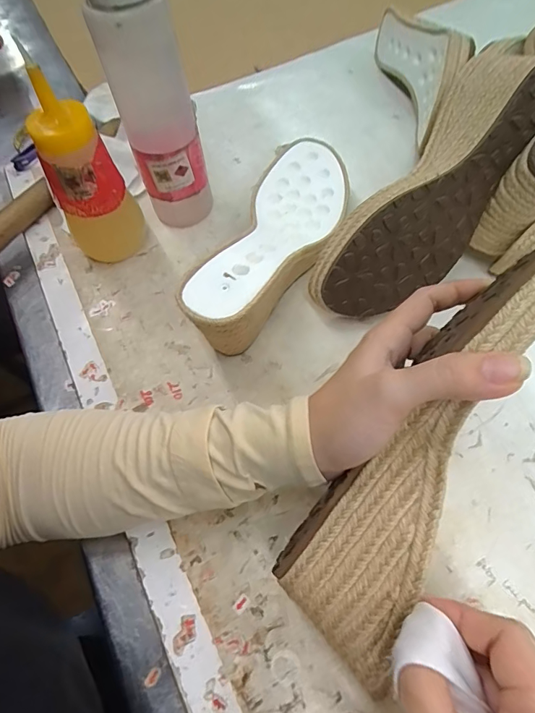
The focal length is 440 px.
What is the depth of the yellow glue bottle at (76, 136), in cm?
35.4
